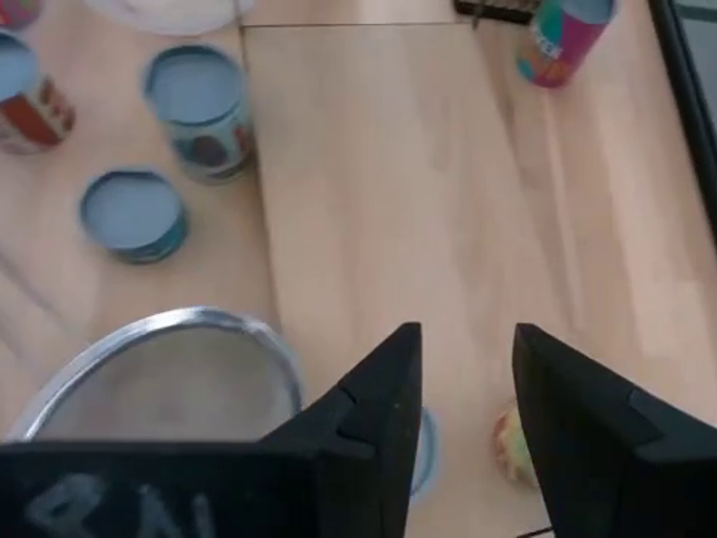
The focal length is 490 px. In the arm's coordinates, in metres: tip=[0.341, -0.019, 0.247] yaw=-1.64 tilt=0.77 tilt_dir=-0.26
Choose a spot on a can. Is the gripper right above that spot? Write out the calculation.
Can: at (8, 97)
Going straight down, the gripper lands at: (367, 432)
Offset right in the image ≈ -0.251 m
Offset up in the image ≈ 0.200 m
Image right, in the arm's axes = (cos(yaw), sin(yaw)) = (cos(-1.64), sin(-1.64)) = (-0.069, -0.998)
Image up, in the arm's axes = (-sin(yaw), cos(yaw)) = (0.998, -0.069)
Move = offset right × image right + offset up × image up = -0.251 × (-0.069, -0.998) + 0.200 × (0.998, -0.069) = (0.217, 0.237) m
New position = tip + move = (0.341, -0.019) + (0.217, 0.237) = (0.558, 0.218) m
Distance to move = √(0.217² + 0.237²) = 0.321 m
Lined up (within 0.02 m)? 0.321 ≥ 0.02, so no
